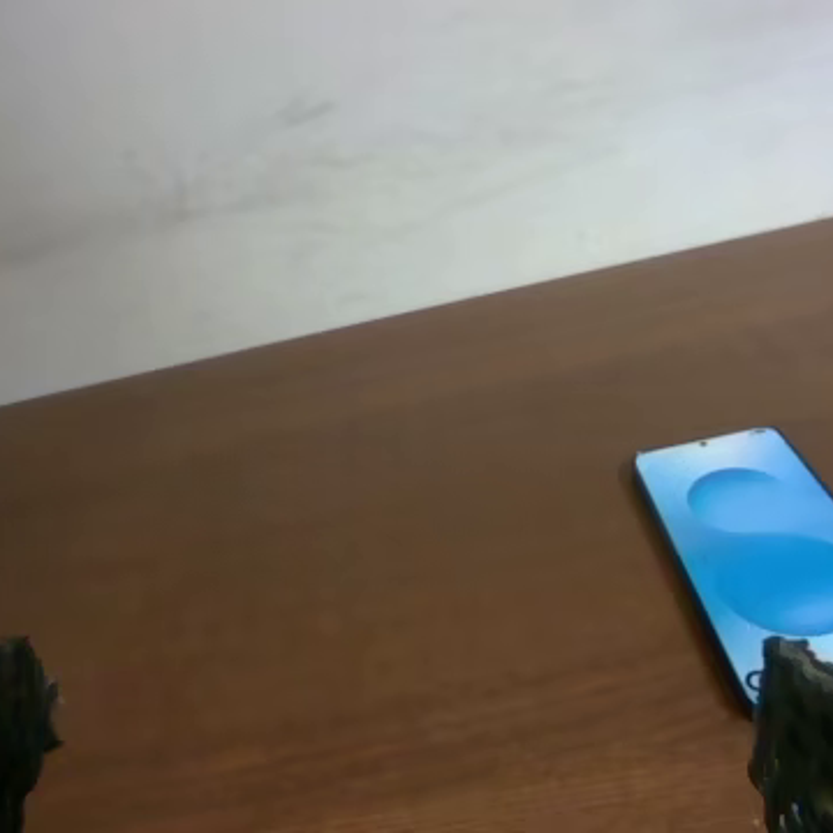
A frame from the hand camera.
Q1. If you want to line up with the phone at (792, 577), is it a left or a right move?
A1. right

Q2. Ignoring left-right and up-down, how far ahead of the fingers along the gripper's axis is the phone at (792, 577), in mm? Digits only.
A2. 168

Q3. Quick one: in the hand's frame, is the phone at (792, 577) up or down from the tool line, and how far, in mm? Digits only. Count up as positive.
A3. -115

